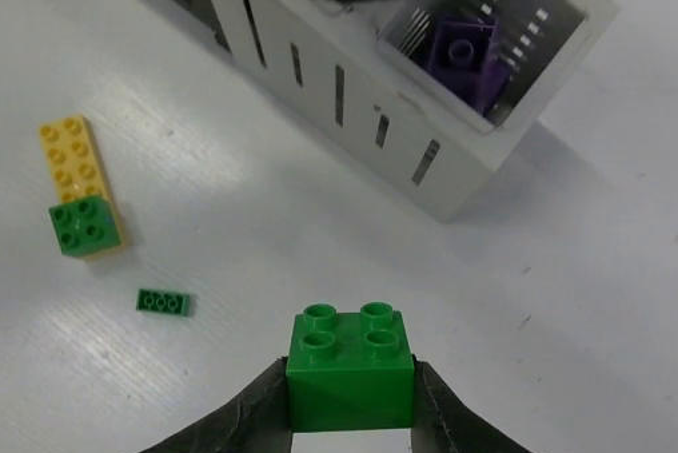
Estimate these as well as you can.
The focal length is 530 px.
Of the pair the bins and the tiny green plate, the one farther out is the tiny green plate.
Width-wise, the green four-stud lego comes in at 1.2 inches.
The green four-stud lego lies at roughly 5.2 inches from the camera.
